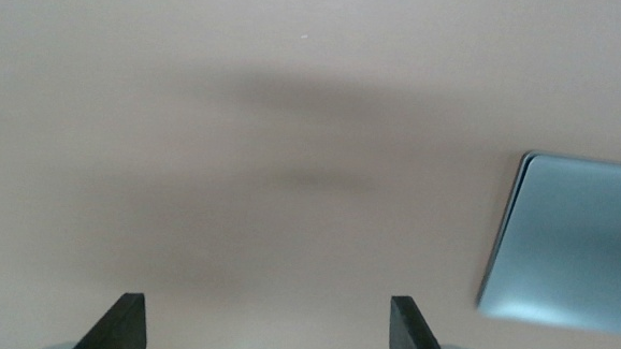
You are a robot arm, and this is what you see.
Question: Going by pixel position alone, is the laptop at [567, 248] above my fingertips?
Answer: yes

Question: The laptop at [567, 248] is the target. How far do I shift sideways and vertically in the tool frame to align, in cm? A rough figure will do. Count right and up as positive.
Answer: (+32, -8)

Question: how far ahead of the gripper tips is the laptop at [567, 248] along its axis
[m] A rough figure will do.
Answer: 0.30

